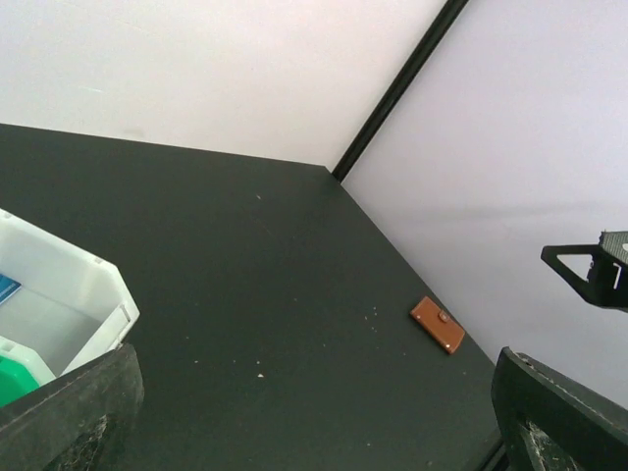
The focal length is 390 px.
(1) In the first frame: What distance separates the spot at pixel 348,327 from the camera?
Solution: 24 in
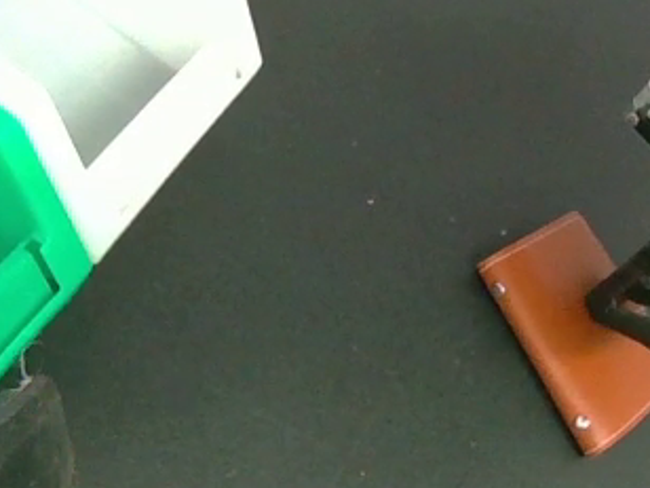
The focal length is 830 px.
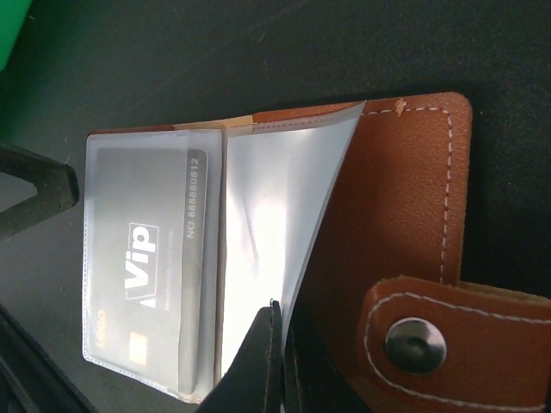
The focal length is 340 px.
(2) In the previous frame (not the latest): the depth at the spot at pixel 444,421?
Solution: 14 in
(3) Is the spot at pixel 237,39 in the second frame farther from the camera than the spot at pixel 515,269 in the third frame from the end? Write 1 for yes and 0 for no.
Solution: 0
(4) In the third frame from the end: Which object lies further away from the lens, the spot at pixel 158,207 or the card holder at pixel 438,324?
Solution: the card holder at pixel 438,324
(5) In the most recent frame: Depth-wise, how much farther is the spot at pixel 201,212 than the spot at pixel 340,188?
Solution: 1 in
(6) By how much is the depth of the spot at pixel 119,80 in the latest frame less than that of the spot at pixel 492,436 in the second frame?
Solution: 8 in
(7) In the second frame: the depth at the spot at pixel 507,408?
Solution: 15 in
